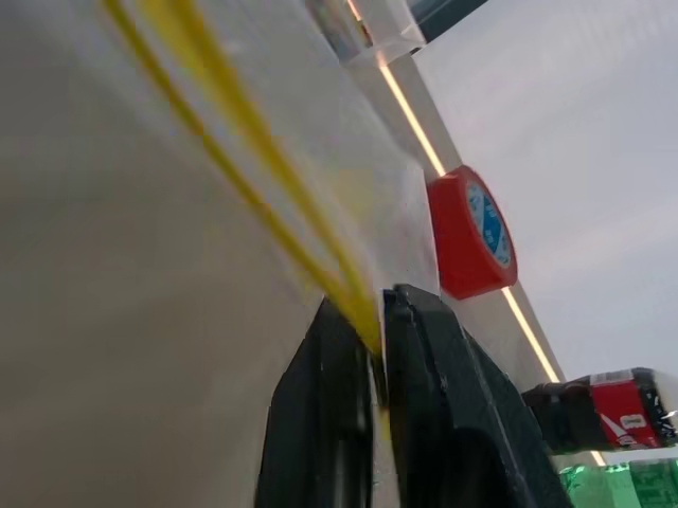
The distance from the camera to the surface at [534, 397] is 39.2 cm.
The camera's distance to the surface at [342, 329] comes out to 7.5 cm.
When the surface at [551, 122] and the surface at [427, 96] are compared by distance to the camera, the closer is the surface at [427, 96].
Seen from the camera, the surface at [418, 118] lies at a depth of 47.9 cm.
Weighing the surface at [601, 240] against the surface at [370, 366] for camera distance, the nearer is the surface at [370, 366].
